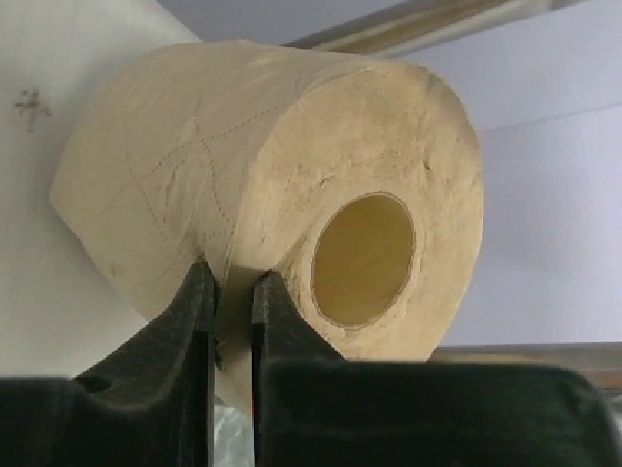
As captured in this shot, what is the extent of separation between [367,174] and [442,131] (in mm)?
29

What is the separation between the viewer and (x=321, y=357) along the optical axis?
8.8 centimetres

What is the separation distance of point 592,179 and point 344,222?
1.053ft

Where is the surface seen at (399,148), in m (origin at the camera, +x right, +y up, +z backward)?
(0.024, 0.024, -0.159)

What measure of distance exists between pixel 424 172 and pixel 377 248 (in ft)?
0.098

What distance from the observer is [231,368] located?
141 millimetres

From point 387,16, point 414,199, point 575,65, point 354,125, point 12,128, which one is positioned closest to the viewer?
point 354,125

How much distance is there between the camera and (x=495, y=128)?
1.576ft

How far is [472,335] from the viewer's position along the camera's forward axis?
439 mm

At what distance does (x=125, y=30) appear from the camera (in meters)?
0.257

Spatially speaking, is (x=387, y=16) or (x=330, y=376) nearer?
(x=330, y=376)

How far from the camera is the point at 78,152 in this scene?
20.1cm

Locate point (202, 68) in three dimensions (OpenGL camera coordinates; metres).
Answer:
(-0.033, 0.051, -0.169)

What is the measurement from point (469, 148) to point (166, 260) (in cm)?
9.7

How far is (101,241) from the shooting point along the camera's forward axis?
0.190m

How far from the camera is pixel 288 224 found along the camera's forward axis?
0.142 metres

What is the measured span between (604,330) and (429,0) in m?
0.268

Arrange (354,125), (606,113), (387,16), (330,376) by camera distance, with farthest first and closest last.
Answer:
(606,113), (387,16), (354,125), (330,376)

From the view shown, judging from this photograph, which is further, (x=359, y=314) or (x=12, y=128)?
(x=12, y=128)

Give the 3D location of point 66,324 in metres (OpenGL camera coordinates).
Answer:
(-0.093, -0.035, -0.210)

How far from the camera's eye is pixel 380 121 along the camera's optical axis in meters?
0.151

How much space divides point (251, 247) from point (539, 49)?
328mm
